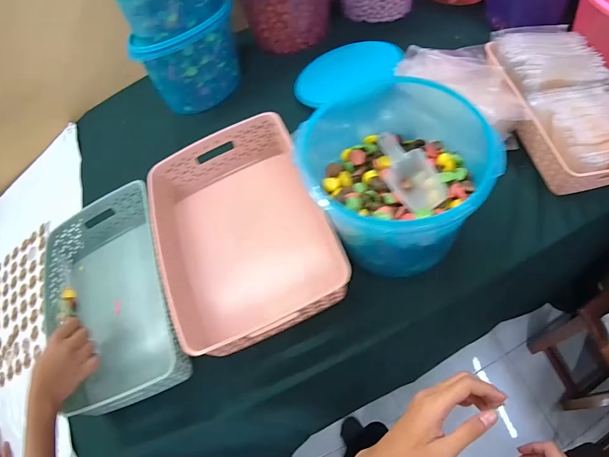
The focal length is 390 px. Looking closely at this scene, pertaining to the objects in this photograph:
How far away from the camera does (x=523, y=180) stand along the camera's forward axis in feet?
1.76

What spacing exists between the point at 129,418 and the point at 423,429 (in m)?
0.44

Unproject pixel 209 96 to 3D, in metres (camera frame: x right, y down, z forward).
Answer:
(-0.200, -0.258, 0.726)

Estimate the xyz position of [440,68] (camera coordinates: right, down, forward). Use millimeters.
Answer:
(205, -267, 569)

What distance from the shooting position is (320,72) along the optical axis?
0.68m

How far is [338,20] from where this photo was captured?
0.82 metres

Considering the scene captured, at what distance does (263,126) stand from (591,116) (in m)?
0.52

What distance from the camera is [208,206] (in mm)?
621

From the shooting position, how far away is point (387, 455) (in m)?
0.26

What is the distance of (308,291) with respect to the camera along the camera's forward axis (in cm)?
52.2

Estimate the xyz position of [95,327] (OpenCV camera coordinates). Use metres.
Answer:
(-0.369, 0.152, 0.578)

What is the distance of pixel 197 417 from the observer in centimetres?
47.6

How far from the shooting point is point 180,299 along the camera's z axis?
0.55m

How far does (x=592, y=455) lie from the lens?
2.169 feet

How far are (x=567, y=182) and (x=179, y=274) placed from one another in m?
0.60
